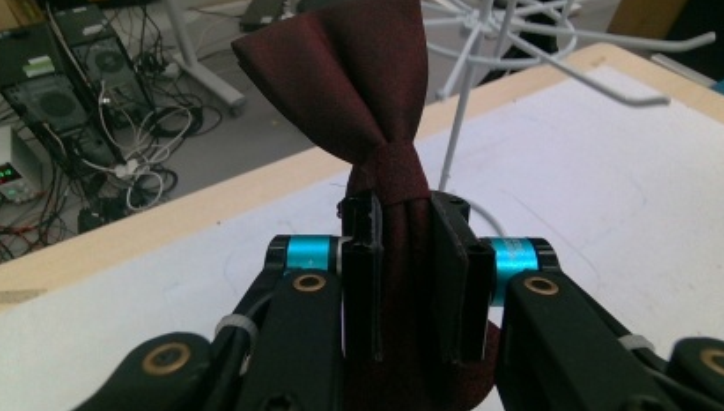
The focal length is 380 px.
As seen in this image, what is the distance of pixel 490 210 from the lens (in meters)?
0.38

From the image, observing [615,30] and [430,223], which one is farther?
[615,30]

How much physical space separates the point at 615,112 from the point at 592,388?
0.56 meters

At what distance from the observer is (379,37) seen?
11.2 cm

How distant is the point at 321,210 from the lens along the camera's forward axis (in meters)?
0.38

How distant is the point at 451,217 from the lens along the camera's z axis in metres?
0.09

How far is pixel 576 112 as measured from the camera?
1.613 ft

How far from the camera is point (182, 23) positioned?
1.54 meters

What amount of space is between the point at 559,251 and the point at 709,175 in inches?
8.91

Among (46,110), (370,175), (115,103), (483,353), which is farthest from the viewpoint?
(115,103)

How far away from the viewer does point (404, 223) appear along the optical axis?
4.02 inches

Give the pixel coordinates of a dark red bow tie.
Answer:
[362,90]

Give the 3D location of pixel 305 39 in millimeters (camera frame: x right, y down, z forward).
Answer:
(-16, -47, 109)

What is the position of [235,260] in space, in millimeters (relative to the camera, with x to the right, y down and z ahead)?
(-114, 49, 344)

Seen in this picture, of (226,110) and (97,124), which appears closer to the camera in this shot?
(97,124)

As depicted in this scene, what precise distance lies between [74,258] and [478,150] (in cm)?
43.3

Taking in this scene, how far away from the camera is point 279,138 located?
58.29 inches

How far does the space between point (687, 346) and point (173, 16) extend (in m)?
1.82
